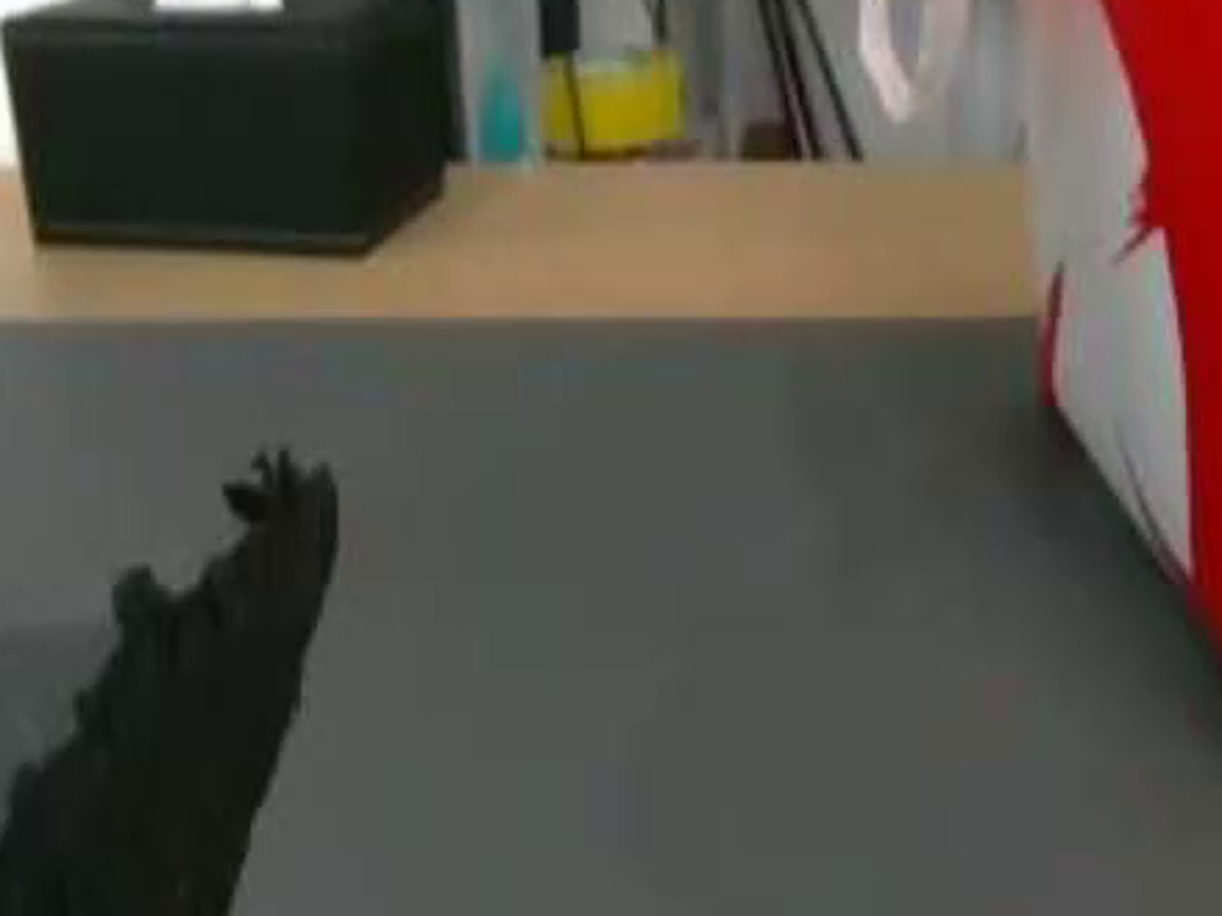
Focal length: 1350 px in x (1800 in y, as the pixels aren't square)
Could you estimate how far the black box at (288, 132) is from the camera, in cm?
It's about 71.5 centimetres away.
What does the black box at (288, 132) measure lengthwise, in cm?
23.5 centimetres, roughly.
